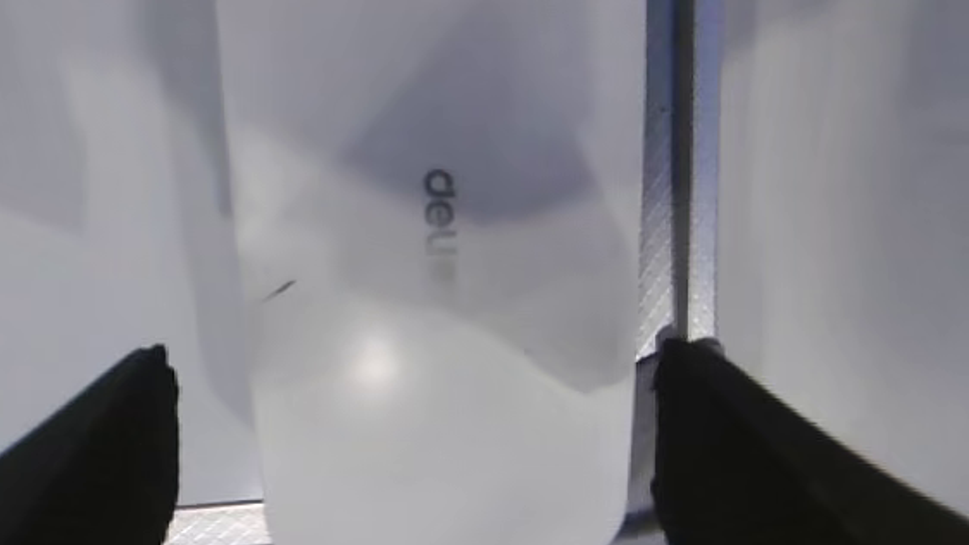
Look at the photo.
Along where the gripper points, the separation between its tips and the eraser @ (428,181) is 15 mm.
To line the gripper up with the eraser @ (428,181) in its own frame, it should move 3 mm to the right and 27 mm up.
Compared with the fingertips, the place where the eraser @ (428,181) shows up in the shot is higher.
